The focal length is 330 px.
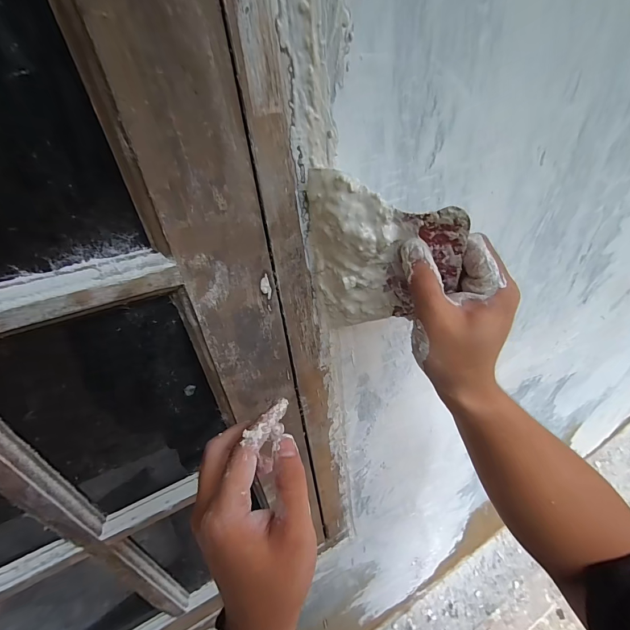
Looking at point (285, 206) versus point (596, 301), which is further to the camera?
point (596, 301)

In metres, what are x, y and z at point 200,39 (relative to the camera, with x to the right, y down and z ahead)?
(-0.055, -0.134, 0.174)

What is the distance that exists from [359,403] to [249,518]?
0.691 ft

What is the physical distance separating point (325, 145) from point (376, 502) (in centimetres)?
54.2

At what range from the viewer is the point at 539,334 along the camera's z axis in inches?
19.73

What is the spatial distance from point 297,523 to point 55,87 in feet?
0.82

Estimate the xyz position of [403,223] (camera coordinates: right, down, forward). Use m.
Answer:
(0.058, -0.058, 0.210)

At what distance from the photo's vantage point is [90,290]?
204mm

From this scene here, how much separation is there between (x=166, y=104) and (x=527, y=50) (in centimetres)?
26.5

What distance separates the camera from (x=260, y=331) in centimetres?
27.2

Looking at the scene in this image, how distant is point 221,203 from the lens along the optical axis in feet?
0.70

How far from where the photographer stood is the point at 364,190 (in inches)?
8.21

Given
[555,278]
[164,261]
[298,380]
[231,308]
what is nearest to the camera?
[164,261]

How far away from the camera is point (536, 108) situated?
0.921 feet

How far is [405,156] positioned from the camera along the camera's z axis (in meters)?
0.25

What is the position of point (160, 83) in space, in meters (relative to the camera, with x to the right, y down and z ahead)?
(-0.075, -0.113, 0.175)

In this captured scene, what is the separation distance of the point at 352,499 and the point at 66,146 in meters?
0.52

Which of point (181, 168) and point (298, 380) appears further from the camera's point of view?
point (298, 380)

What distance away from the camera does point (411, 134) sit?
0.792 feet

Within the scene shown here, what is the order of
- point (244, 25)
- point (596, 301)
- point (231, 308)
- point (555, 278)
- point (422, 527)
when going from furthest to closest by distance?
point (422, 527) → point (596, 301) → point (555, 278) → point (231, 308) → point (244, 25)

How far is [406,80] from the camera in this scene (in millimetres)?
222

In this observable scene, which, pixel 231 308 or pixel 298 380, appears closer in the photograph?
pixel 231 308

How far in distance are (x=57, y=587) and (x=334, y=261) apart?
1.04m
